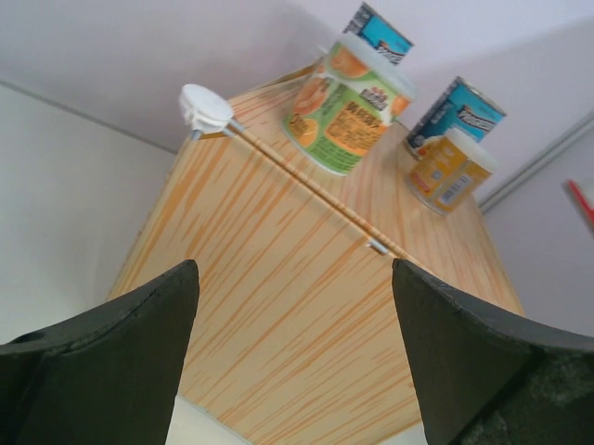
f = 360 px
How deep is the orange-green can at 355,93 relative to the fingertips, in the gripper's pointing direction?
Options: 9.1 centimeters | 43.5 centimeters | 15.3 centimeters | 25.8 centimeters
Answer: 15.3 centimeters
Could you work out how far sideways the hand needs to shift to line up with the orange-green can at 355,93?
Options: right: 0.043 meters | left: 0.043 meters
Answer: right: 0.043 meters
